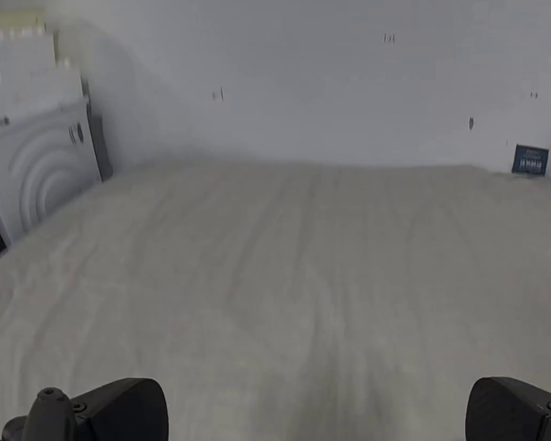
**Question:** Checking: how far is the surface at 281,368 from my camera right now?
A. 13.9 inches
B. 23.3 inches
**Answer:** A. 13.9 inches

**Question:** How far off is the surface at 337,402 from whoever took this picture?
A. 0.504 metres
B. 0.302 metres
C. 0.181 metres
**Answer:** B. 0.302 metres

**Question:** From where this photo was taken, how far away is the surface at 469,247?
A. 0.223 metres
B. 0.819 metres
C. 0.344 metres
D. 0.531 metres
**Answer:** D. 0.531 metres

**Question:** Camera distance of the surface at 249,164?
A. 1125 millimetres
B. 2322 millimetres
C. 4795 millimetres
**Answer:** A. 1125 millimetres

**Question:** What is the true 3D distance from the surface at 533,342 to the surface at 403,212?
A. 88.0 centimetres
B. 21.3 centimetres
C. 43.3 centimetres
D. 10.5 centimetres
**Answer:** C. 43.3 centimetres

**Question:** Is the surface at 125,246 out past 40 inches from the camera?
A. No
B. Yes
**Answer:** A. No

